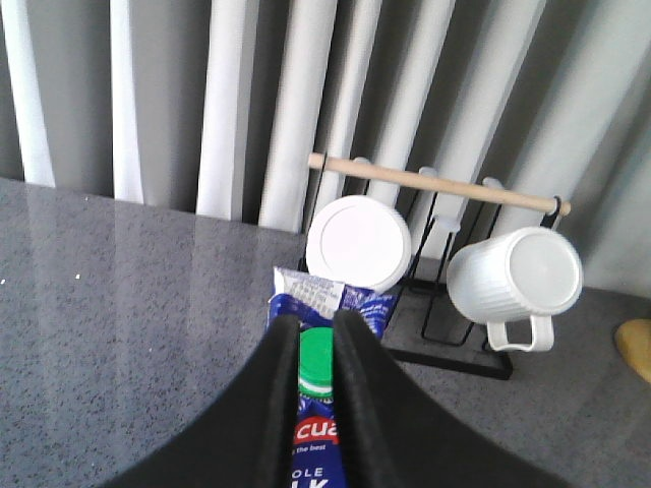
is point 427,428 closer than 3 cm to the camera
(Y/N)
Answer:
N
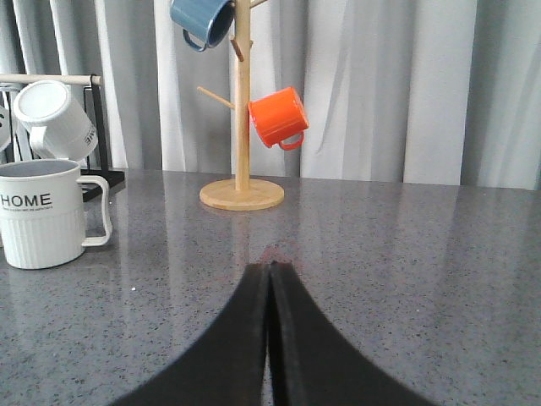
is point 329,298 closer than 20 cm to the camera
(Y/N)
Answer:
N
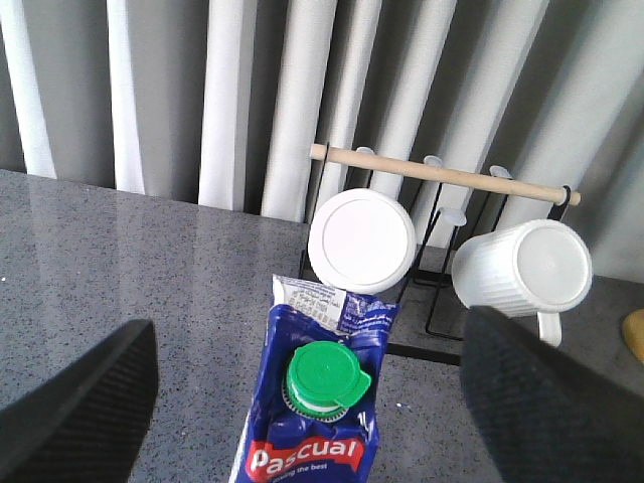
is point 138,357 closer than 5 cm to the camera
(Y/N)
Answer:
N
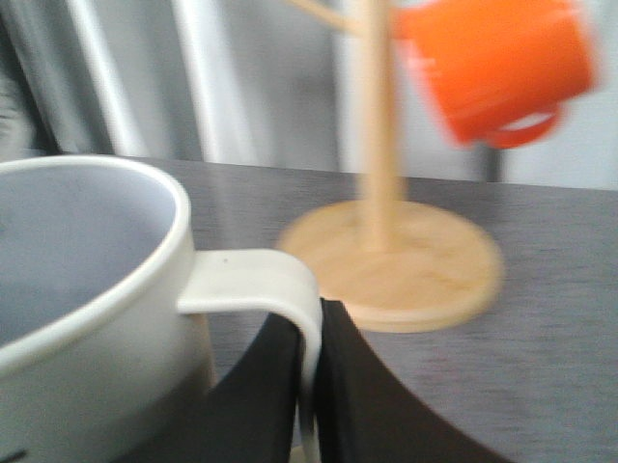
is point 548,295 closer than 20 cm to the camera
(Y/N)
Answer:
N
